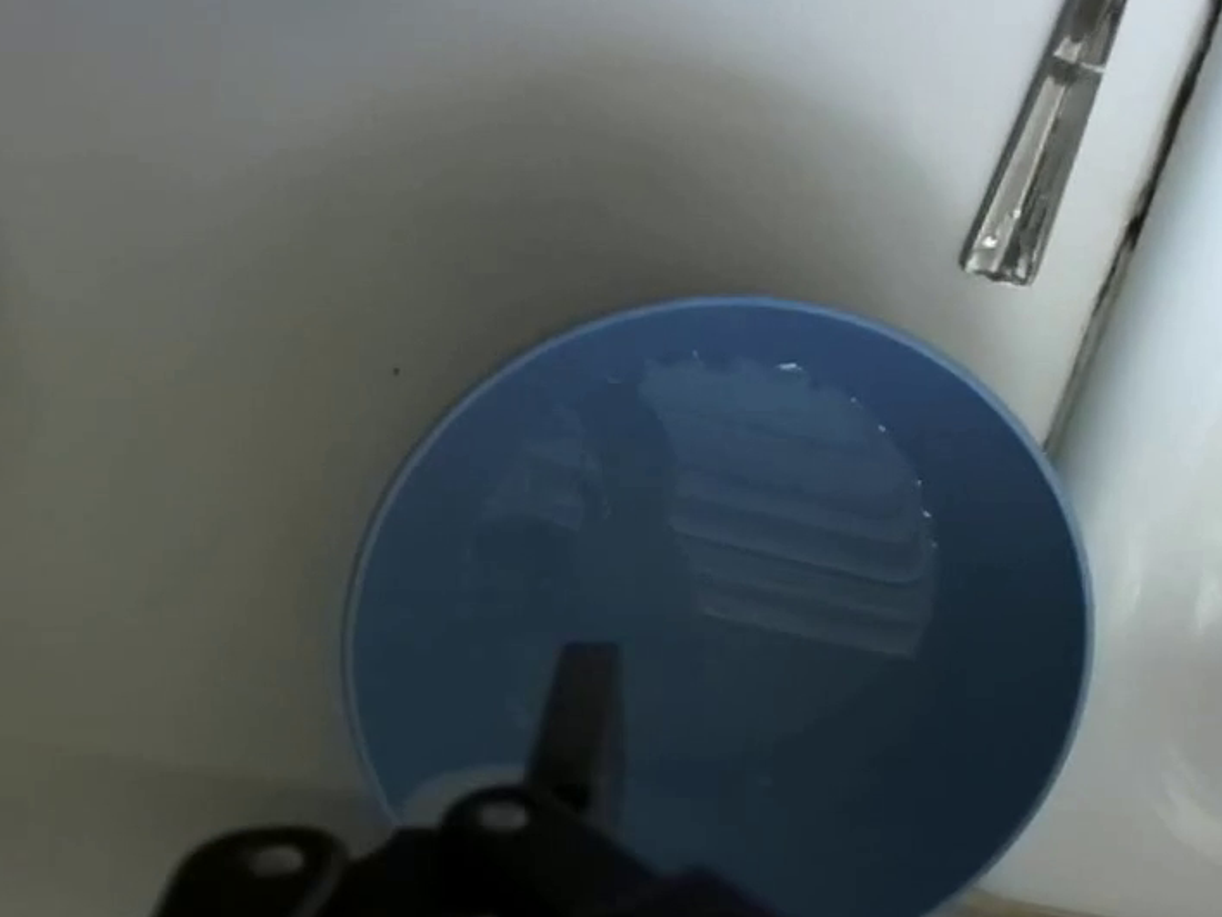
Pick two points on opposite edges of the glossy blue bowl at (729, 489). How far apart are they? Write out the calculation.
Actual span ≈ 16.4 cm
Edge pixels: (388, 494), (1079, 703)
Span in pixels = √((1079 - 388)² + (703 - 494)²) = 722 px
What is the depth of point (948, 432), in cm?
29.5
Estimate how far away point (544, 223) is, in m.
0.310
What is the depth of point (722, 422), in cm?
32.8
